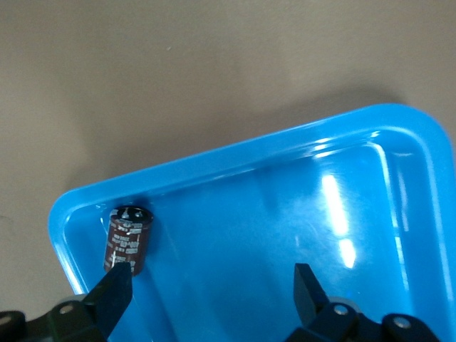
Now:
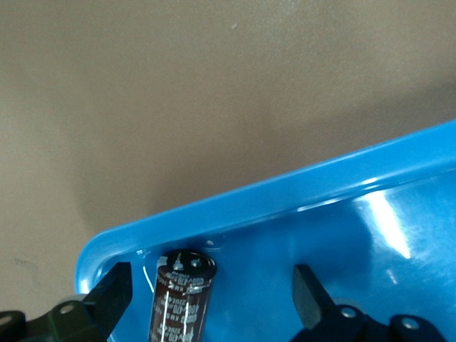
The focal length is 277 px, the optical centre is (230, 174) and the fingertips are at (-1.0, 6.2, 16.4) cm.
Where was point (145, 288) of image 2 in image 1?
[102, 232]
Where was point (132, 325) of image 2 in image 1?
[91, 257]
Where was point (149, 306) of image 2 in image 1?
[104, 244]
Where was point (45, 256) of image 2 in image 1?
[21, 210]
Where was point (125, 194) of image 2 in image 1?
[88, 165]
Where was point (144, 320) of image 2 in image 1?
[100, 253]
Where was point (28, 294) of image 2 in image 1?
[4, 242]
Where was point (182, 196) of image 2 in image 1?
[131, 167]
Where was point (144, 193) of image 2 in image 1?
[103, 164]
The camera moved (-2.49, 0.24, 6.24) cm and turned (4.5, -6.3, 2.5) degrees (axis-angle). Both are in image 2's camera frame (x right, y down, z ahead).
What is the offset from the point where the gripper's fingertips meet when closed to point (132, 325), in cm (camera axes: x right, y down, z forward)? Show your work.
Match in image 1: (91, 257)
Lens distortion: small
Without the rotation = (91, 257) rotated by (-4.5, 6.3, -2.5) degrees = (128, 282)
Shift in y = 282 − 325 = -43 px
Pixels from centre = 282 − 174 = 108 px
Depth = (focal length × move down − pixels from centre × move ahead) / shift = (277 × 0.24 − 108 × 6.24) / (-43) = (66.48 − 673.92) / (-43) = -607.44 / (-43) = 14.1 cm
Right of the camera ≈ -5.1 cm
Down from the camera ≈ 7.8 cm
Offset = (right, down, depth) − fingertips = (-5.1, 7.8, 14.1) − (-1.0, 6.2, 16.4) = (-4.1, 1.6, -2.3) cm
Between the fingers? maybe
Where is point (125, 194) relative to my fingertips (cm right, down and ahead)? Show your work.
Match in image 1: (88, 165)
Lens distortion: small
Without the rotation = (88, 165) rotated by (-4.5, 6.3, -2.5) degrees = (125, 192)
Shift in y = 192 − 194 = -2 px, too small to triangulate
Estimated depth ≈ 16.2 cm
Right of the camera = (x − centre x) × depth / focal length = (125 − 230) × 16.2 / 277 = -6.1 cm
Down from the camera = (y − centre y) × depth / focal length = (194 − 174) × 16.2 / 277 = 1.2 cm
Offset = (right, down, depth) − fingertips = (-6.1, 1.2, 16.2) − (-1.0, 6.2, 16.4) = (-5.1, -5.0, -0.2) cm
Between the fingers? no
